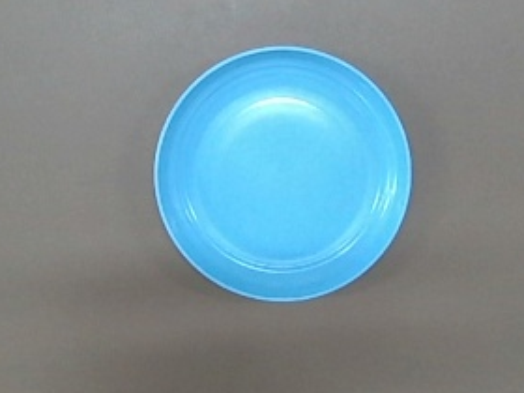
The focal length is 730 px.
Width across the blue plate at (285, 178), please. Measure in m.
0.20 m, roughly.
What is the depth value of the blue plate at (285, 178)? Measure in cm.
Maybe 58 cm.
